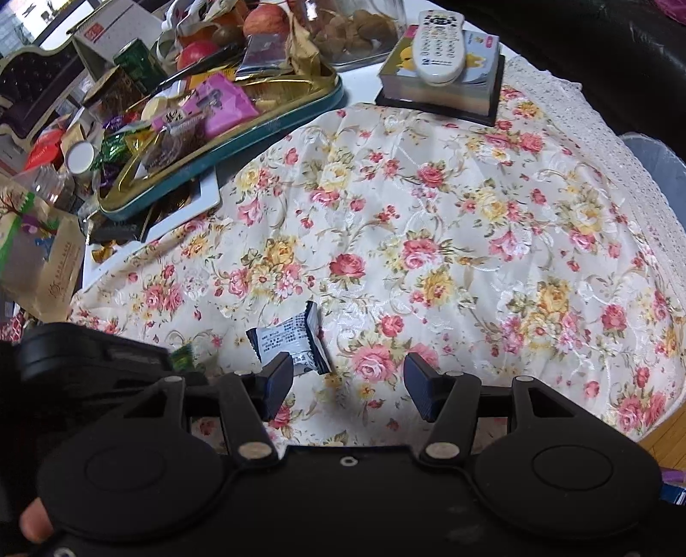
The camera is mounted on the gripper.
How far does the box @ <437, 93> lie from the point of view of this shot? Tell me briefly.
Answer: Close to 26.2 centimeters.
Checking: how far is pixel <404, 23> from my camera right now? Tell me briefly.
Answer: Maybe 29.1 centimeters.
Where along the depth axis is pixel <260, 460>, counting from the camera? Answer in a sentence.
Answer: I'd estimate 5.2 centimeters.
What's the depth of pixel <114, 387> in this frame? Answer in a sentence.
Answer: I'd say 10.0 centimeters.
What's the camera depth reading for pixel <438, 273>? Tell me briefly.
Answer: Maybe 22.2 centimeters.
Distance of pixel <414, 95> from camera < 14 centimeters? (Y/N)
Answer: N
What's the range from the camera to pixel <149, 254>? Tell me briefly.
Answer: Maybe 27.8 centimeters.
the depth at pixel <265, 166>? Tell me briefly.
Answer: Close to 27.1 centimeters.
